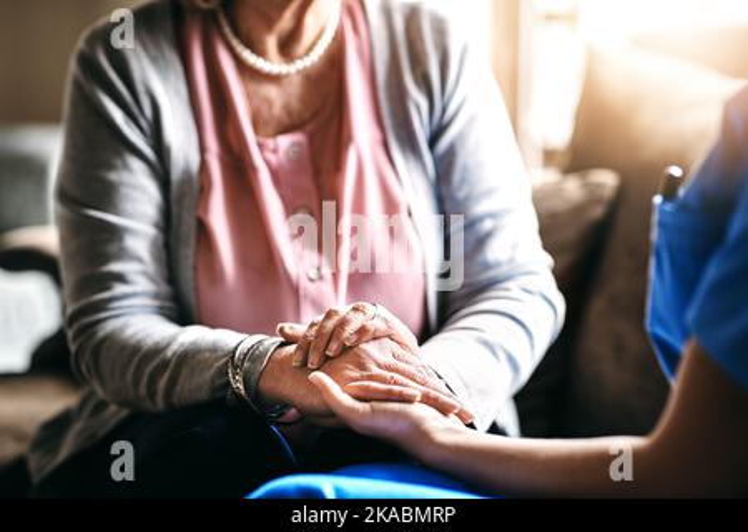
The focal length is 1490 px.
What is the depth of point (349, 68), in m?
1.433
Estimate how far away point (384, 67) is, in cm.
144.5
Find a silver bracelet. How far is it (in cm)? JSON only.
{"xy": [241, 374], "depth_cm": 131.3}
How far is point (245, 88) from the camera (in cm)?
144.3
